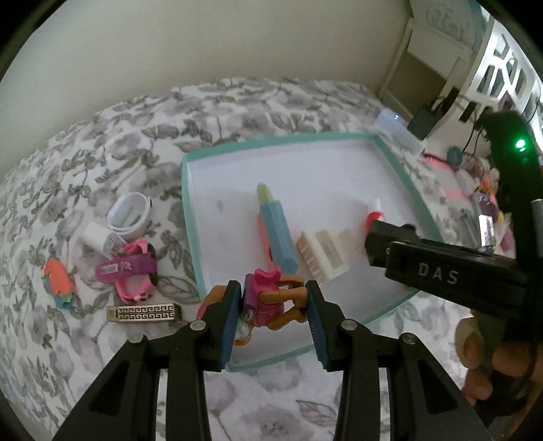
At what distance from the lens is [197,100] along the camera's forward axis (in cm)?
31.9

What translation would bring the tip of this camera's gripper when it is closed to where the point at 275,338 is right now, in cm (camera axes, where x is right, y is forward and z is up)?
(0.4, 4.6, -6.3)

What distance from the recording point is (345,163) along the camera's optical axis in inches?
10.79

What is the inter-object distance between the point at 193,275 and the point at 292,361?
0.419 feet

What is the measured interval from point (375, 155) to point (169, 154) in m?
0.316

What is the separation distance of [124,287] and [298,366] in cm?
19.3

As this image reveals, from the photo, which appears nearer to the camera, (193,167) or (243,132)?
(193,167)

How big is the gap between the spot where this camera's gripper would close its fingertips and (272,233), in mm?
58

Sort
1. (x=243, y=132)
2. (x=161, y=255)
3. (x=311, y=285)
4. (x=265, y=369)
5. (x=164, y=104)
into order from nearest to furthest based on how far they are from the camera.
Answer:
(x=311, y=285) < (x=265, y=369) < (x=161, y=255) < (x=243, y=132) < (x=164, y=104)

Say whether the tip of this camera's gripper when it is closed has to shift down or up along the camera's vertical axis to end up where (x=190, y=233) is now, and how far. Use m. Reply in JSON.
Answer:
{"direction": "up", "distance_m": 0.035}

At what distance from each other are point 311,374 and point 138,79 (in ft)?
2.022

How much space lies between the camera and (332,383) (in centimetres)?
16.0

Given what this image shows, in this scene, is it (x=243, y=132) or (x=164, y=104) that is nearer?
(x=243, y=132)

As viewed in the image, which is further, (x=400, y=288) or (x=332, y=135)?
(x=332, y=135)

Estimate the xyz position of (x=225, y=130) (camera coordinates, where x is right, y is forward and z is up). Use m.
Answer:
(-0.068, 0.282, 0.155)

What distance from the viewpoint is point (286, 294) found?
4.09 inches

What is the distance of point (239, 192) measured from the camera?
236 mm

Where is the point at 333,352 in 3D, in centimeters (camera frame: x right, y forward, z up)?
(2.3, 6.6, -4.5)

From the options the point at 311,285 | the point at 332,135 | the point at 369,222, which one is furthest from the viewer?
the point at 332,135

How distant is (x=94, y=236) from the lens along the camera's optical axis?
0.515 feet

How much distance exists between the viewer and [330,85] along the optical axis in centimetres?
39.5

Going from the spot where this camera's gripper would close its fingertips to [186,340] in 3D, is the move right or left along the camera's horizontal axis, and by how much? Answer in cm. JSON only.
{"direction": "left", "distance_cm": 3.1}

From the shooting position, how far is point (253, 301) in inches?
4.15

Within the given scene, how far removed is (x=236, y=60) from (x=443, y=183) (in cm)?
53.3

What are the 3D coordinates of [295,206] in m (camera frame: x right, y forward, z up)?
(0.028, 0.235, 0.030)

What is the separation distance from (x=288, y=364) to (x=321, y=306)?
11.6cm

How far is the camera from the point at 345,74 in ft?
1.396
